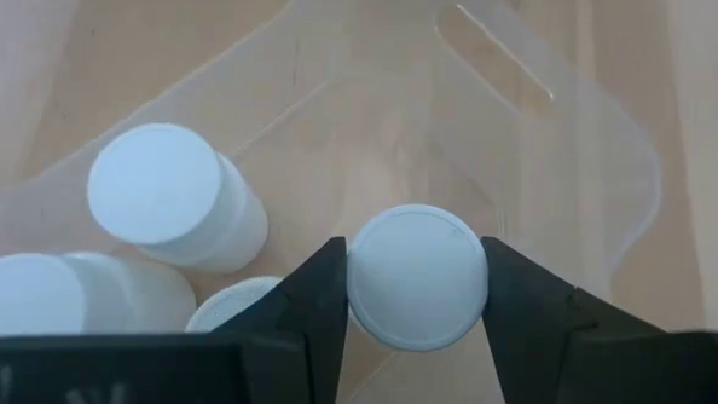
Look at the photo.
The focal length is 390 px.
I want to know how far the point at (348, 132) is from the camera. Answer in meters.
0.198 metres.
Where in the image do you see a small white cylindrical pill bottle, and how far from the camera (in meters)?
(417, 276), 0.097 metres
